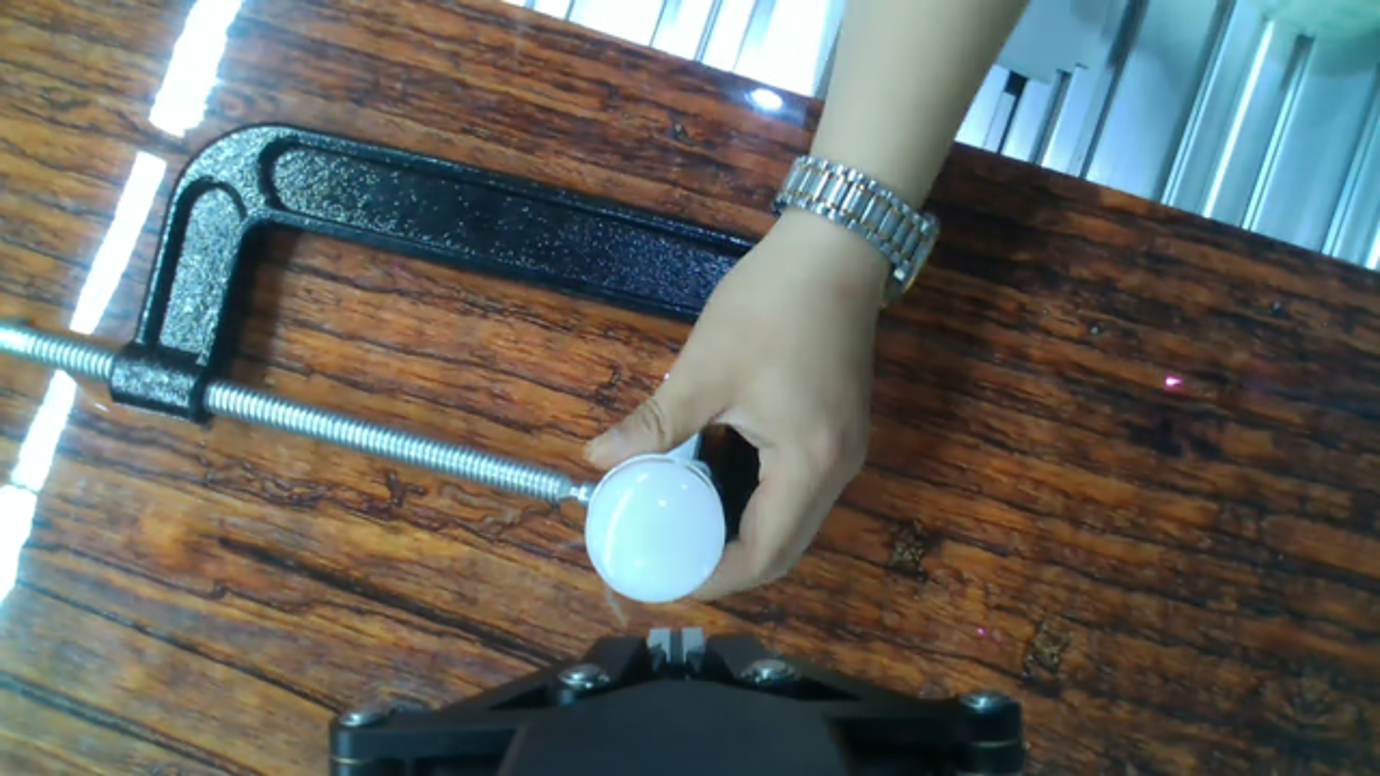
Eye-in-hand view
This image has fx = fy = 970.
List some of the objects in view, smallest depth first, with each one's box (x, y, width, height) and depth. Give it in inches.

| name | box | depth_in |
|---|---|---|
| silver wristwatch | [774, 155, 164, 147] | 12.7 |
| black metal C-clamp | [110, 125, 640, 295] | 16.7 |

